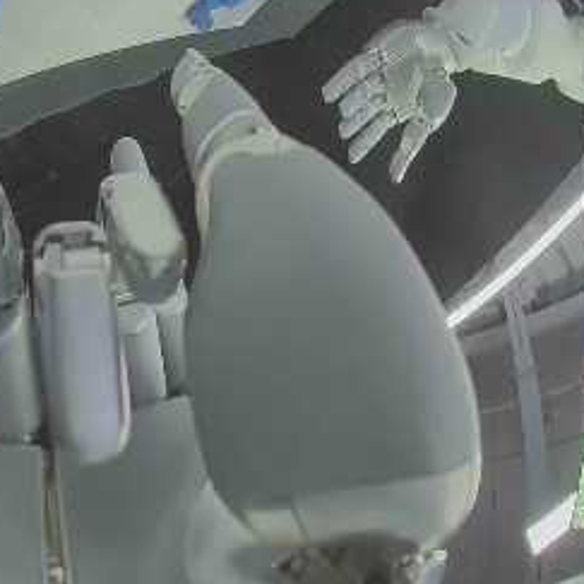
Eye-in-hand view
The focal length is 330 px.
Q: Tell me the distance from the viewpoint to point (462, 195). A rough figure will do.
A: 1147 millimeters
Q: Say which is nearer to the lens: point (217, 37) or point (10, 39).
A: Point (10, 39)
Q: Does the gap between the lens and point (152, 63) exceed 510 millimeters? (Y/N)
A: N
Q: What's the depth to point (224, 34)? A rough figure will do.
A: 369 millimeters
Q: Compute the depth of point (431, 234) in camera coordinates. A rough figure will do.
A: 1192 millimeters
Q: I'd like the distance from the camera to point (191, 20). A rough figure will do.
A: 230 millimeters
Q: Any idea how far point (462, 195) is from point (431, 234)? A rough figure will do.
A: 169 millimeters
